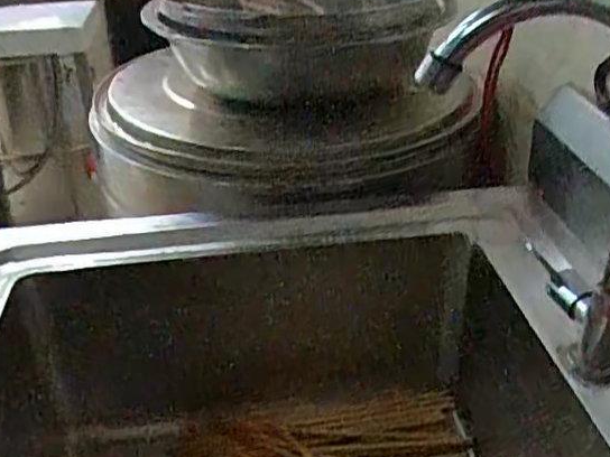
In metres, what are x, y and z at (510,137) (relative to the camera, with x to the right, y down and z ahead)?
(0.280, -0.124, 0.972)

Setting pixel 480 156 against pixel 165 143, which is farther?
pixel 480 156

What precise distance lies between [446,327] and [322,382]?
152 mm

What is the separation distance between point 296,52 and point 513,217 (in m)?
0.313

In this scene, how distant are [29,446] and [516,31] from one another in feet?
2.299

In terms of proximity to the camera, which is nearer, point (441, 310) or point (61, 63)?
point (441, 310)

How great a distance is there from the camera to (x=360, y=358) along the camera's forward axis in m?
0.800

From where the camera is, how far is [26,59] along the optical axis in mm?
1666

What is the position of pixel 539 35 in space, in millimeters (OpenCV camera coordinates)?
(287, -237, 872)

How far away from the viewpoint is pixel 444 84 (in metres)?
0.878

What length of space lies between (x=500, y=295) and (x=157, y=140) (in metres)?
0.437

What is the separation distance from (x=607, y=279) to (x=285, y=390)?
399 millimetres

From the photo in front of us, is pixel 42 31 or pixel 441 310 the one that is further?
pixel 42 31

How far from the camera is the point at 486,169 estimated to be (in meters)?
0.997

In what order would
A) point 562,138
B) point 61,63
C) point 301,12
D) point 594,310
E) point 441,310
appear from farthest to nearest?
point 61,63
point 301,12
point 441,310
point 562,138
point 594,310

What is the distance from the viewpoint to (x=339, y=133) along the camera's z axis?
94.9cm

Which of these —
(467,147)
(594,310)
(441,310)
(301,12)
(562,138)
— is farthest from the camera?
(467,147)

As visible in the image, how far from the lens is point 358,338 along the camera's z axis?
793 mm

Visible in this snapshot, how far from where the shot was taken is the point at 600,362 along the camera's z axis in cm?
54.4

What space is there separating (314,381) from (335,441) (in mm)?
70

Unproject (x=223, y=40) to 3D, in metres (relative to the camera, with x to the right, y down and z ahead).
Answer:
(-0.094, -0.217, 0.832)

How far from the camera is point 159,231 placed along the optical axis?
749 mm

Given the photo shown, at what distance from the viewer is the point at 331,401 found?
0.805 meters
